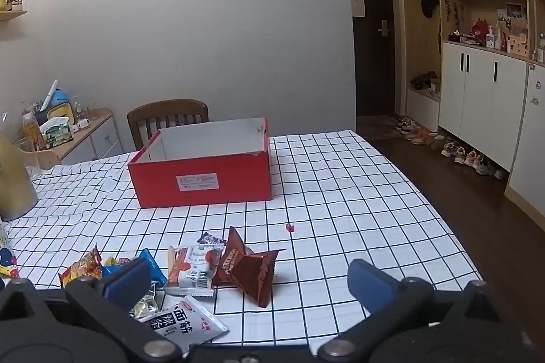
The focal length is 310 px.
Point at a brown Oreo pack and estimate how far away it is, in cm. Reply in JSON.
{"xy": [245, 271], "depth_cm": 37.3}
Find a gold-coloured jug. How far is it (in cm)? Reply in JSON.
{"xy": [6, 173], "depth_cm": 59.2}
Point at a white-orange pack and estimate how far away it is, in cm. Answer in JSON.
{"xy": [192, 271], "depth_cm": 40.1}
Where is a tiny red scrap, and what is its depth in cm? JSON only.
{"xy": [290, 226], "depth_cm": 50.9}
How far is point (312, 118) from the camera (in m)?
1.526
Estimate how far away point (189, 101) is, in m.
1.348
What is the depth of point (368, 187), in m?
0.587
